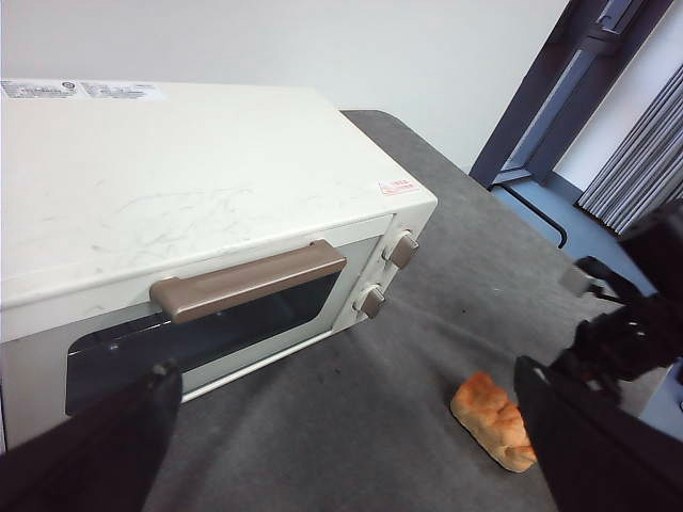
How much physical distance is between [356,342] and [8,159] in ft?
1.262

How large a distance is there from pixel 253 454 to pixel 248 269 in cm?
19.9

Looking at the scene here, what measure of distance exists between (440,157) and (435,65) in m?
0.253

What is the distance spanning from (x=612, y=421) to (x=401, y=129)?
1.089 meters

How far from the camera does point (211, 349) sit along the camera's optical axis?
39.4 cm

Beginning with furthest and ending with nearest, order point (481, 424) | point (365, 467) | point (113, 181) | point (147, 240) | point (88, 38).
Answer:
1. point (88, 38)
2. point (481, 424)
3. point (365, 467)
4. point (113, 181)
5. point (147, 240)

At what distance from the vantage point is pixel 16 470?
2.91 inches

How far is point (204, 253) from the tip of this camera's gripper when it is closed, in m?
0.187

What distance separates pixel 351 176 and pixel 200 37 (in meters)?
0.454

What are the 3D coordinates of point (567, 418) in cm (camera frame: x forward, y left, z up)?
(9.7, -4.3, -3.2)

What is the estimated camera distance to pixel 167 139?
0.357 meters

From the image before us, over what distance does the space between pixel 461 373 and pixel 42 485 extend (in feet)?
1.836

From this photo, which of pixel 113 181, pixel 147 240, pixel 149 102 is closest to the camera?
pixel 147 240

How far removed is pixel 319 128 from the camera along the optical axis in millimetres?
465

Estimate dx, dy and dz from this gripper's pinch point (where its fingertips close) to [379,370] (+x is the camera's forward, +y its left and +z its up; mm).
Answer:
(422, -32, -99)

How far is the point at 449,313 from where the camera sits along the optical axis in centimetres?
67.4

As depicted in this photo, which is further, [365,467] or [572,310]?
[572,310]

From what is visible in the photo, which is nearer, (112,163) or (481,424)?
(112,163)

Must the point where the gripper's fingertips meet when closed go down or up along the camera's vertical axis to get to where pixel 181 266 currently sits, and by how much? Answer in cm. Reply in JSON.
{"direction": "up", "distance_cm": 2.4}

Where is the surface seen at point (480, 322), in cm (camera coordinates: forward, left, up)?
(68.4, -18.5, -9.3)

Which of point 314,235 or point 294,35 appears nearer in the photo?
point 314,235

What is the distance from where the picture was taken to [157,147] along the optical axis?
13.56 inches

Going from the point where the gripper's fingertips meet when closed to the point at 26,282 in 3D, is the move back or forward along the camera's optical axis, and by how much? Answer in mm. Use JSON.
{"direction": "forward", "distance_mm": 104}

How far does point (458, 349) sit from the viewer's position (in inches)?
24.62

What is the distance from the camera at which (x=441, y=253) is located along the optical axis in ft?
2.563

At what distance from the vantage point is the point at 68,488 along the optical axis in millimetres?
83

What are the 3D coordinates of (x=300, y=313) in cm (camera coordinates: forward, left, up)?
(45.8, 4.7, -5.4)
